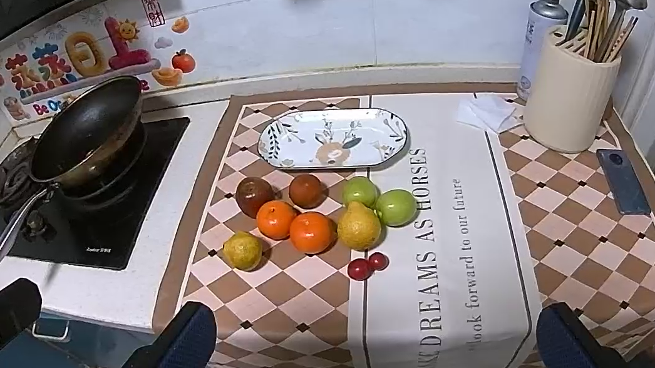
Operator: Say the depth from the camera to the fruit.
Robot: 0.551 meters
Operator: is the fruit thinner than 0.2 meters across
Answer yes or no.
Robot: yes
